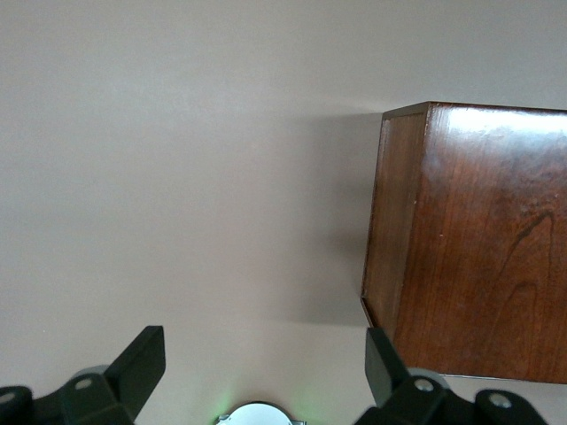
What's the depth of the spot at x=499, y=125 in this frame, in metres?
That's 0.379 metres.
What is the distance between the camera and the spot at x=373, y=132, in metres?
I'd estimate 0.587 metres.
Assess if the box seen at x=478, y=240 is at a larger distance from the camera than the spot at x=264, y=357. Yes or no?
No
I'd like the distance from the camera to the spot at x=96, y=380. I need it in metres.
Roughly 0.109 metres.
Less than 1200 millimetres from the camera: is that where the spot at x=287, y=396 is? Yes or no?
Yes
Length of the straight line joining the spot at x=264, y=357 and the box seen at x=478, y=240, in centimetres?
About 47.2 centimetres apart.
